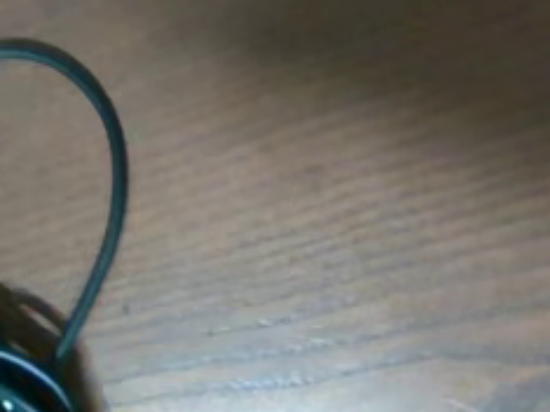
### what depth is the surface at (251,12) at
Tell me briefly.
About 24.8 cm from the camera.

### From the viewpoint of this shot, is the surface at (534,122) under 10 cm away? True or false?
false

### So is the surface at (10,202) further from the camera than 10 cm, would you say? True or false?
true

### What distance separates the surface at (113,209) from the camera? Tell me briefly.
Somewhere near 24.9 cm.

### Report the depth value at the surface at (511,216). Answer in a sentence.
I'd estimate 23.7 cm.

### How much distance lies between the surface at (10,202) and the surface at (40,150), point to point? Tell me briefly.
Estimated: 2.1 cm.

